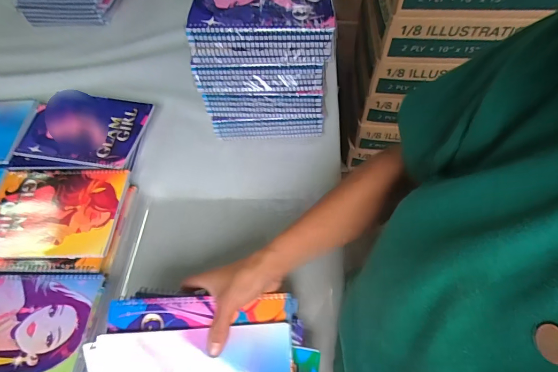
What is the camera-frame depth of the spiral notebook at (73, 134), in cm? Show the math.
Edges: (9, 166), (153, 106)
True size parallel to the image plane ≈ 27.7 cm
Size in pixels = √((153 − 9)² + (166 − 106)²) = 156 px
Focal length ≈ 340 px
Distance from the camera = focal length × true size ÷ size in pixels = 340 × 27.7 ÷ 156 = 60.4 cm
